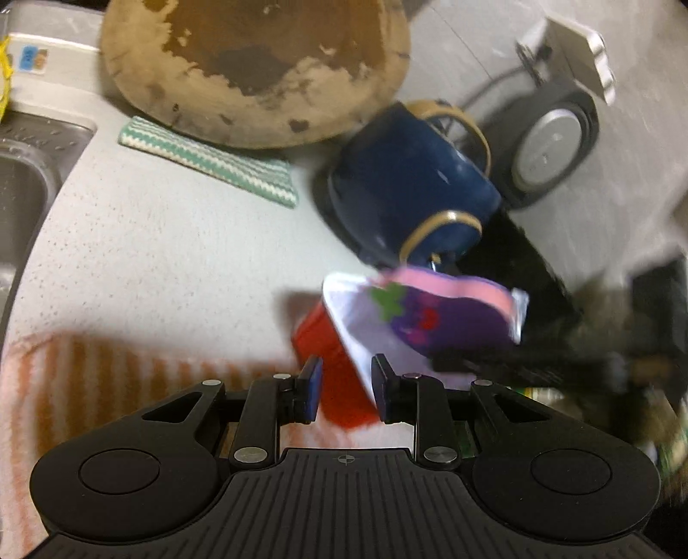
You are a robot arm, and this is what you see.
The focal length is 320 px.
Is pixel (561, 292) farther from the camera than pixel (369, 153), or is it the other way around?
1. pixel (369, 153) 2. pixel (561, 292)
2. pixel (561, 292)
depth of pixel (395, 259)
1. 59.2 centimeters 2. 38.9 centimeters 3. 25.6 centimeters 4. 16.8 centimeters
2. 38.9 centimeters
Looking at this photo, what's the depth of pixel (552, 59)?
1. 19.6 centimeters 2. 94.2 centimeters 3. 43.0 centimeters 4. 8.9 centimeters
3. 43.0 centimeters
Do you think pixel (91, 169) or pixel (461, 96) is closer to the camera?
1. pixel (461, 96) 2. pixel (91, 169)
2. pixel (91, 169)
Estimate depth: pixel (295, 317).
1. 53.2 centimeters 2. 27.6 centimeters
2. 27.6 centimeters
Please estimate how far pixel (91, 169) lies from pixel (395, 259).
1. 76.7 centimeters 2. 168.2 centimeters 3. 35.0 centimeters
3. 35.0 centimeters
